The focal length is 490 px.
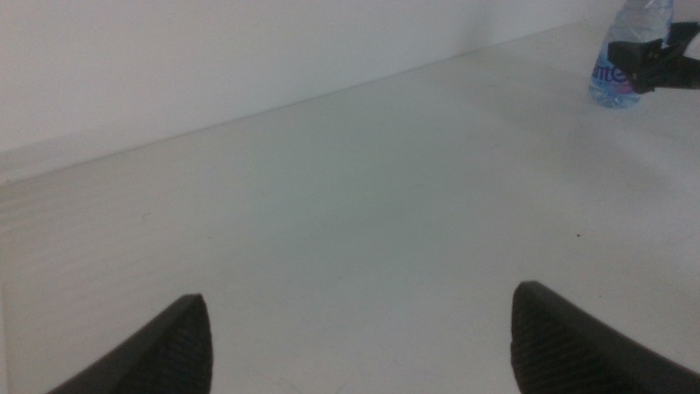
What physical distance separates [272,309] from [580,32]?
66.8cm

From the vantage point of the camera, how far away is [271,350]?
0.389m

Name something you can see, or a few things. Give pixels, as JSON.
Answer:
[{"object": "water bottle", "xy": [615, 76]}]

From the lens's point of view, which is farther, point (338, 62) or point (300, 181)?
point (338, 62)

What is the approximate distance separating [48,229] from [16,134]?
0.108 m

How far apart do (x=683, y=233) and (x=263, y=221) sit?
397mm

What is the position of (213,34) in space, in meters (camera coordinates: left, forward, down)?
(0.149, 0.545, -0.177)

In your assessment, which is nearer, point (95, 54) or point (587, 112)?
point (95, 54)

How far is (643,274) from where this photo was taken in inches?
16.78

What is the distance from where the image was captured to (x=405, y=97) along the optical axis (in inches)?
26.22

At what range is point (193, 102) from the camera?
1.910ft

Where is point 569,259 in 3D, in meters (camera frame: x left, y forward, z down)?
(-0.195, 0.442, 0.056)

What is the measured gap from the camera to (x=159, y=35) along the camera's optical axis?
520mm

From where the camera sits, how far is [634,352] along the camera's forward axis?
8.4 centimetres

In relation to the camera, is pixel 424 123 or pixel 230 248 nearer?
pixel 230 248

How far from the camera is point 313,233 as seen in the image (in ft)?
1.587

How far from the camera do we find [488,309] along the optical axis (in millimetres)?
408

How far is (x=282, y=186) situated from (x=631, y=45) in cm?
41.8
